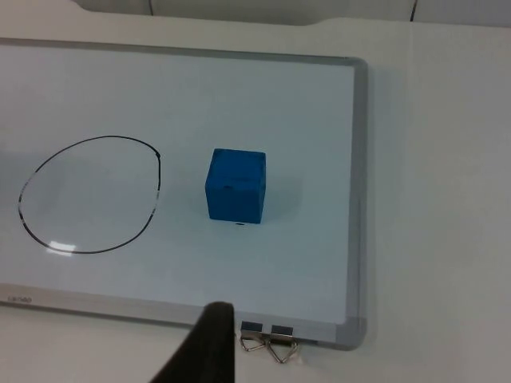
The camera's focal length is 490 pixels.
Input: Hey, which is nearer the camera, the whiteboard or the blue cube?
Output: blue cube
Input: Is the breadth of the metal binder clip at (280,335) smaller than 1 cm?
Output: no
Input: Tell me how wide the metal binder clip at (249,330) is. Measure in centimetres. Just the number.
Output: 1.8
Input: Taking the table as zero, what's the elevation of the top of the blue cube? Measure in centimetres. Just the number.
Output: 5.5
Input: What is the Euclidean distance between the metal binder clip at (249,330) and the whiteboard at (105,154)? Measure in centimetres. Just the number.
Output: 26.3
